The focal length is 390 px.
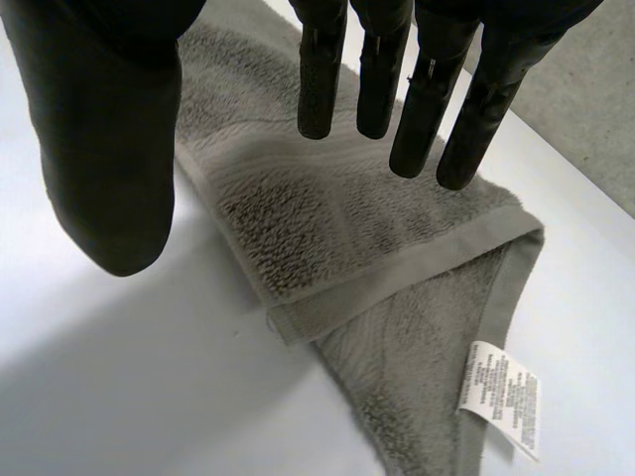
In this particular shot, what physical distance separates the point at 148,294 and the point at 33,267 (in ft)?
0.16

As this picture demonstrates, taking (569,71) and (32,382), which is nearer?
(32,382)

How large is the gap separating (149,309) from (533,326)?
249 millimetres

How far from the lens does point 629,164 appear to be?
555mm

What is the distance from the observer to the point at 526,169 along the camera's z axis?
18.46 inches

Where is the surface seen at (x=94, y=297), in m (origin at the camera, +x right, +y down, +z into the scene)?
(-0.099, 0.028, 0.176)

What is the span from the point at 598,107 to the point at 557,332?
17.04 inches

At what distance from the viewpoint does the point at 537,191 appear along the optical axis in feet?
1.43

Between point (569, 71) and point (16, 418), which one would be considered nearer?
point (16, 418)

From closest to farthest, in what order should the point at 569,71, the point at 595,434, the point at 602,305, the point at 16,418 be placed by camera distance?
the point at 16,418 → the point at 595,434 → the point at 602,305 → the point at 569,71

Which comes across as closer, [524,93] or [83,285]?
[83,285]

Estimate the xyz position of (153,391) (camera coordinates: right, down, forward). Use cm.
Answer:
(-6.9, 6.7, 16.6)

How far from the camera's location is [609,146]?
0.56 metres

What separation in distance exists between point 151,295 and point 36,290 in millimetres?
47

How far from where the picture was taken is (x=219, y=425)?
16.9 cm

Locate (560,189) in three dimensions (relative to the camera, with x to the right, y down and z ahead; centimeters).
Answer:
(30.6, -5.6, 48.2)

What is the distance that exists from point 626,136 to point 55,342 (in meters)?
0.69

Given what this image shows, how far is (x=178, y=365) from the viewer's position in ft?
0.57

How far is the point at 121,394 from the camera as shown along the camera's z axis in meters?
0.16

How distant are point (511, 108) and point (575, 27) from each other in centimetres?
12.7

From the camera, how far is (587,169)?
1.917 ft

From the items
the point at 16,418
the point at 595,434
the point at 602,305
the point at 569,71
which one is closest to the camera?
the point at 16,418

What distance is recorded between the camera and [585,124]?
1.853 ft
